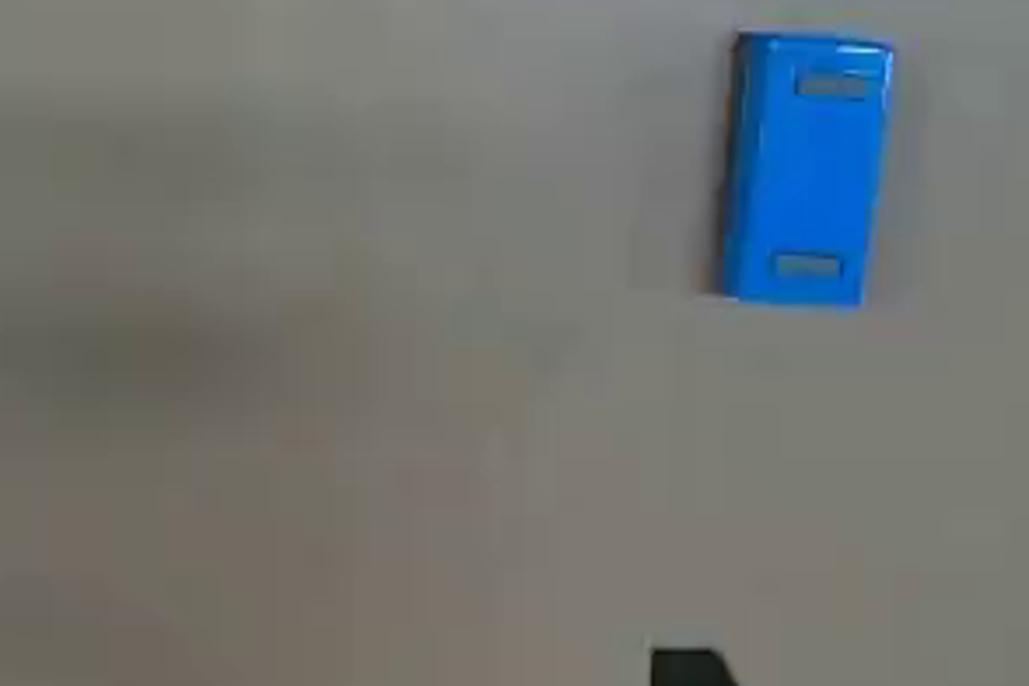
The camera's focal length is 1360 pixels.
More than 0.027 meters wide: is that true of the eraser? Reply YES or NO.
YES
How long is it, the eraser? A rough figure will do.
0.11 meters
